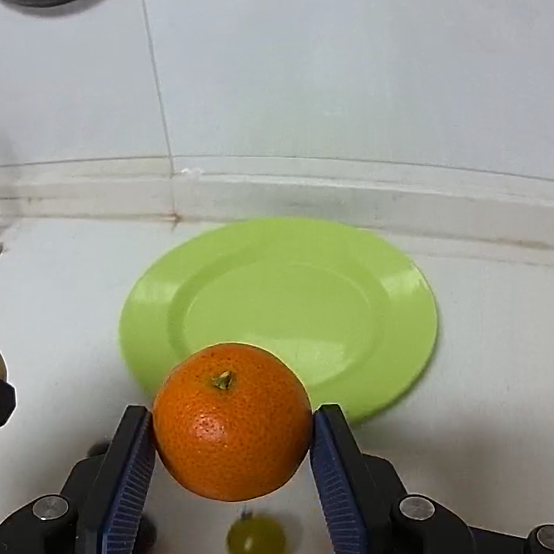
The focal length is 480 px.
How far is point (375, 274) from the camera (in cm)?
34.4
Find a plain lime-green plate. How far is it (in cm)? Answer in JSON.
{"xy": [326, 296], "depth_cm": 34.5}
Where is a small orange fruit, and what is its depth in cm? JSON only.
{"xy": [231, 415], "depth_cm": 10.4}
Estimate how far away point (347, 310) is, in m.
0.330
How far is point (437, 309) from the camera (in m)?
0.328
